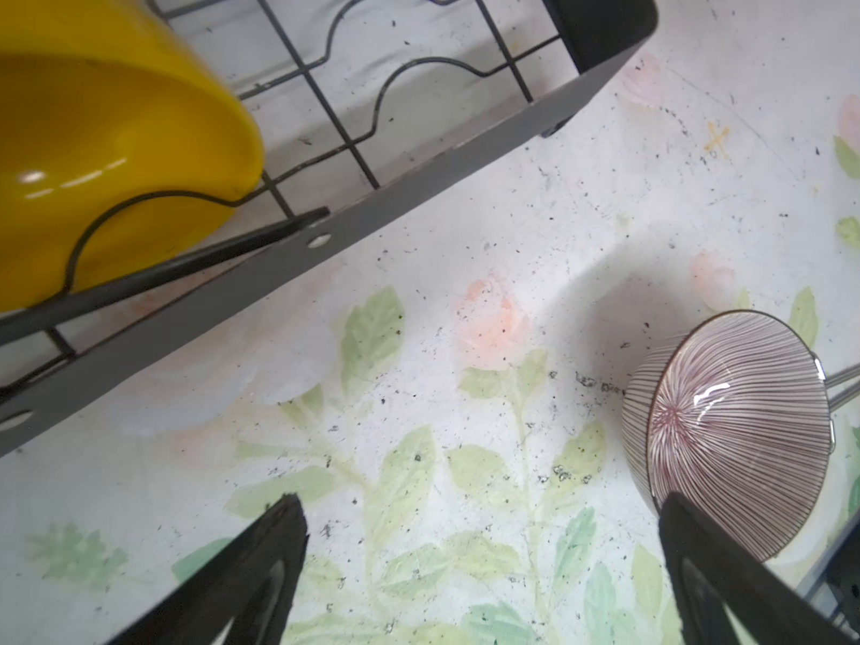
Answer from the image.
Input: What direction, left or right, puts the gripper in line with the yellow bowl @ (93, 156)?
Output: Left
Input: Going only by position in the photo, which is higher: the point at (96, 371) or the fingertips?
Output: The point at (96, 371)
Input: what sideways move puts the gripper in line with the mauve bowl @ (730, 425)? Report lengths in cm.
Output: Right: 15.0 centimeters
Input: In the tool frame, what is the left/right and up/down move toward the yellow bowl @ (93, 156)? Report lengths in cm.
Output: Left: 13.9 centimeters / up: 7.6 centimeters
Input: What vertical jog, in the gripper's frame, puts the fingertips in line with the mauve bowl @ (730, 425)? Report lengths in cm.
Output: Down: 6.8 centimeters
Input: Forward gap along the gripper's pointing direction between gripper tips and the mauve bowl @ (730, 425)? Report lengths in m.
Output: Roughly 0.103 meters
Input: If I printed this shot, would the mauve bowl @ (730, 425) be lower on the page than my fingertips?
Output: No
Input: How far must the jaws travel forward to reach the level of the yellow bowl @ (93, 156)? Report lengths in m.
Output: Roughly 0.080 meters
